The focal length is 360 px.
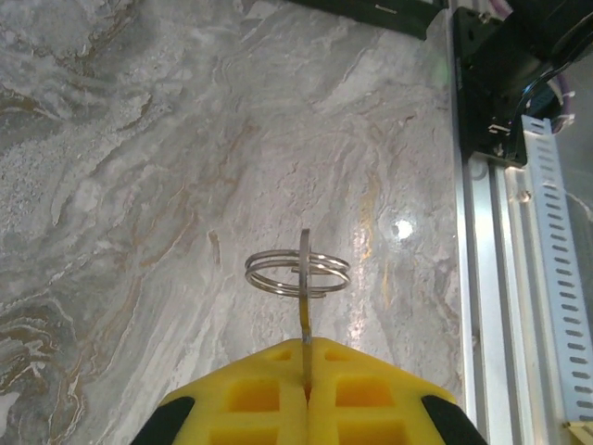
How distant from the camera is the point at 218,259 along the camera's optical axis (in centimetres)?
25.3

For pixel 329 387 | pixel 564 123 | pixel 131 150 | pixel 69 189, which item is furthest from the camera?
pixel 564 123

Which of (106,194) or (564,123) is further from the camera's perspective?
(564,123)

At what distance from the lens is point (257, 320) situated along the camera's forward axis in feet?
0.806

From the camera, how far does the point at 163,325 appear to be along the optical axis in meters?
0.230

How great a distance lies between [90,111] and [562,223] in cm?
42.6

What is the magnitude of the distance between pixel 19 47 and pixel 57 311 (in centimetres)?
20.2

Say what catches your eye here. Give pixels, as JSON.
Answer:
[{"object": "wire ring", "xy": [298, 274]}, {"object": "key", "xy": [304, 310]}]

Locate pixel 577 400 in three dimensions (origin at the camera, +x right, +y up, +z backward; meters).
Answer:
(0.222, -0.142, -0.288)

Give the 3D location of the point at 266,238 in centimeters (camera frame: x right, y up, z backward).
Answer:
(-2.5, -1.1, -26.7)

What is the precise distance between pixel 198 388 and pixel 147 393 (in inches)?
7.10

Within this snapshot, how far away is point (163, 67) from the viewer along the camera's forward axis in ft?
0.966

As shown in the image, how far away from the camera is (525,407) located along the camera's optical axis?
0.275 meters

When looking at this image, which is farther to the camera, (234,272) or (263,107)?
(263,107)

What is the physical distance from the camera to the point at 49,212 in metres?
0.235

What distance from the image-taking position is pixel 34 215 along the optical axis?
0.232m

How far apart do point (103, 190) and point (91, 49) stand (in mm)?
123

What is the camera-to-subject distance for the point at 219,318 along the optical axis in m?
0.240
